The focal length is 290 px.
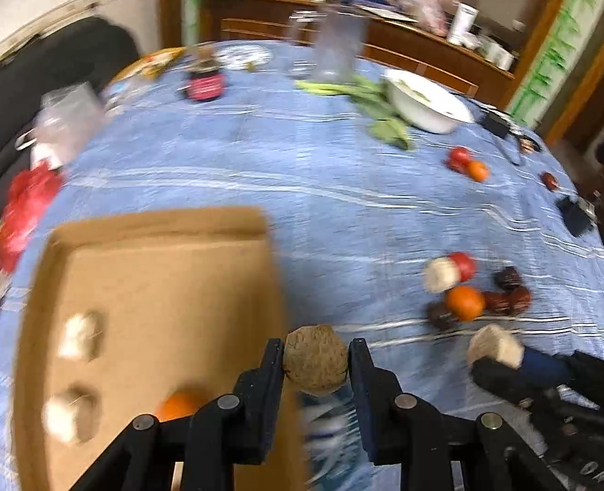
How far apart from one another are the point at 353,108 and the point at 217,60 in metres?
0.214

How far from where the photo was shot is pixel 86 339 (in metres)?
0.151

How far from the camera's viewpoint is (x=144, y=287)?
20.3cm

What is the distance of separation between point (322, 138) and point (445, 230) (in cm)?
18.3

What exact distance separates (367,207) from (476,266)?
0.438 ft

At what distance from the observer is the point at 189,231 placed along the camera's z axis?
22.2 cm

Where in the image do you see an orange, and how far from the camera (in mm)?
(178, 405), 136 mm

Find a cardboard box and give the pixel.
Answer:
(155, 294)

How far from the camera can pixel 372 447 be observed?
0.060 m

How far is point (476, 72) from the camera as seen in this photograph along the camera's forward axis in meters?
0.706

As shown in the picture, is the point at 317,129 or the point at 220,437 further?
the point at 317,129

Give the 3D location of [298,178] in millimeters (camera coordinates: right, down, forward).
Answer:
(-4, -70, 292)

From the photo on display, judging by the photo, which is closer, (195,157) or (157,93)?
(195,157)

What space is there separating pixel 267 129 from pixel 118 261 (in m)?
0.232

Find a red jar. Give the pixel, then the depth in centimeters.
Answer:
[206, 83], 34.7 centimeters

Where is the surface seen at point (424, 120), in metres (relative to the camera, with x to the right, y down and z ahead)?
(0.178, -0.190, 0.371)

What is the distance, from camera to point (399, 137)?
14.30 inches

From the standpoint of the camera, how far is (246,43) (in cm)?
51.4

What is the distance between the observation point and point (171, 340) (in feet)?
0.600

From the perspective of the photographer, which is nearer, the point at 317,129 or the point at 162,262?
the point at 162,262
